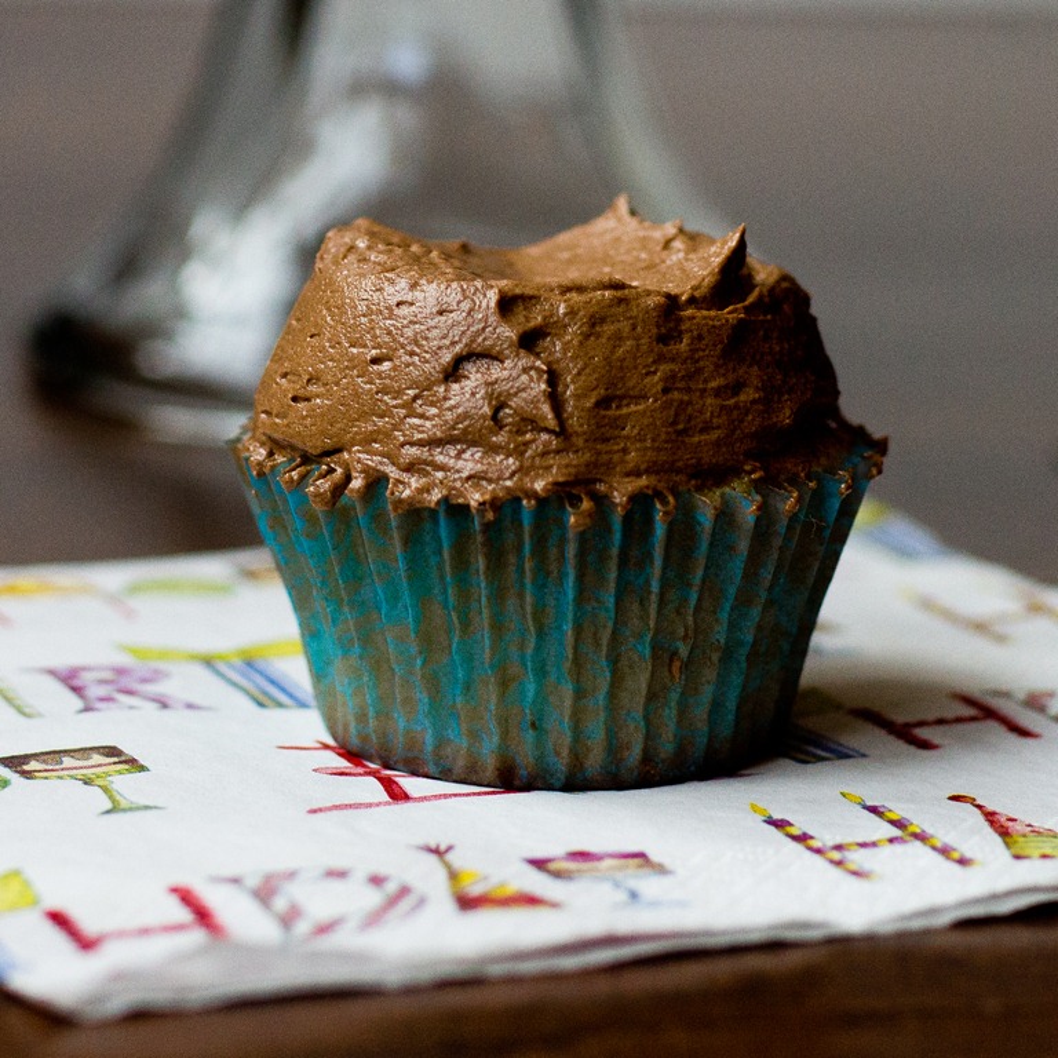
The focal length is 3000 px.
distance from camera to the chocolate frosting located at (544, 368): 32 centimeters
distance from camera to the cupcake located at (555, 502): 32 centimeters
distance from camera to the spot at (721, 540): 32 centimeters
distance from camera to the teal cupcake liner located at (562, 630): 33 centimeters
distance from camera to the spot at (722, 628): 33 centimeters
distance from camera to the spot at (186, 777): 32 centimeters
